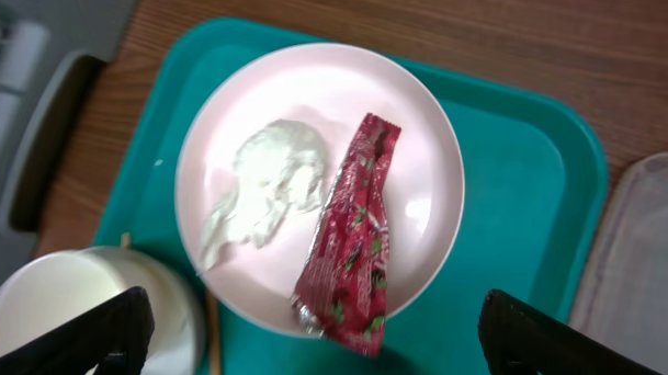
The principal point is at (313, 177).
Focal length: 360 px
camera frame (x forward, y right, z up): where is the red wrapper relative to the fingertip point, in millimeters? (115, 21, -2)
